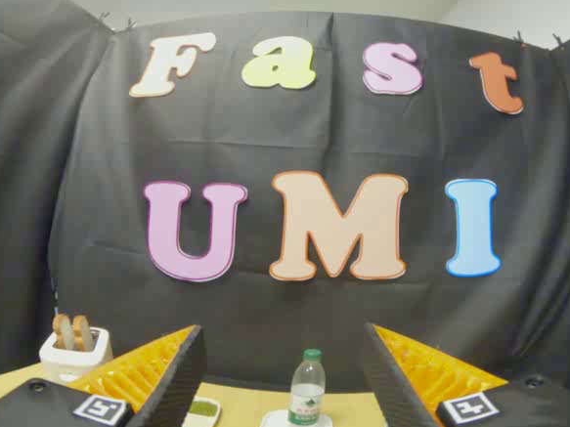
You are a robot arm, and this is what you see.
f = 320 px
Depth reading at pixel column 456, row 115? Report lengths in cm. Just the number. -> 82
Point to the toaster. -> column 74, row 360
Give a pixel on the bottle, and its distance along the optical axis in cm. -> column 307, row 390, 49 cm
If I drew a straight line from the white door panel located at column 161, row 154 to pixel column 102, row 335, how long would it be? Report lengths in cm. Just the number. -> Not in frame.
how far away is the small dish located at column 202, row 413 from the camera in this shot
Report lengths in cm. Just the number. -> 52
